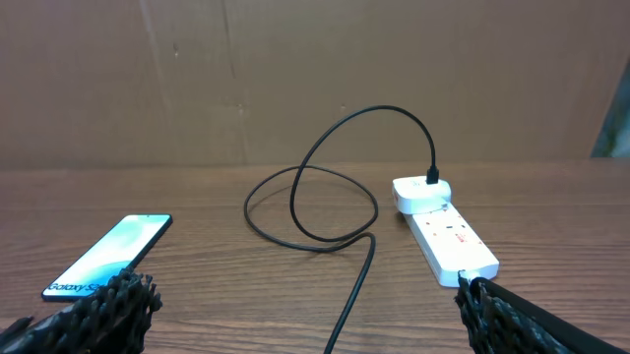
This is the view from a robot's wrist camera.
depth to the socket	36.6 cm.
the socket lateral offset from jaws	Right by 14.9 cm.
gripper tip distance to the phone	39.4 cm.
